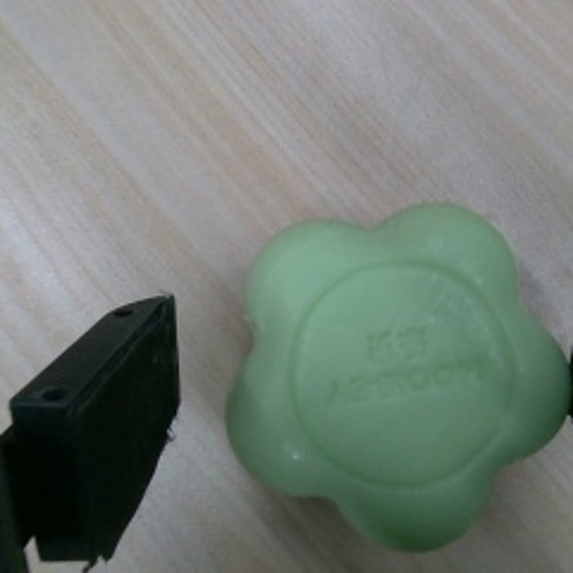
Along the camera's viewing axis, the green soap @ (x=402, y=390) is 89 millimeters out.
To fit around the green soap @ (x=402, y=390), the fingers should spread 62 millimeters.
